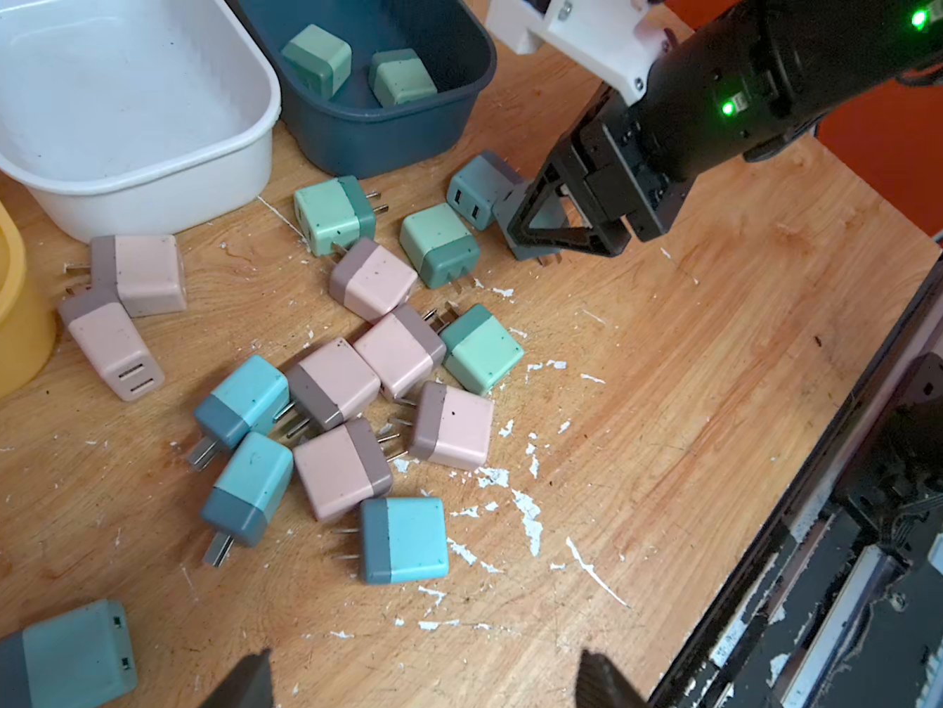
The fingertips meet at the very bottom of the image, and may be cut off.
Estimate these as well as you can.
How far is it from the fingertips to the dark blue plastic bin at 362,138? Reply in plain English. About 31.8 centimeters from the dark blue plastic bin at 362,138.
Figure out the distance from the fingertips to the white bin at 118,100. Reply in plain English. 41.9 centimeters.
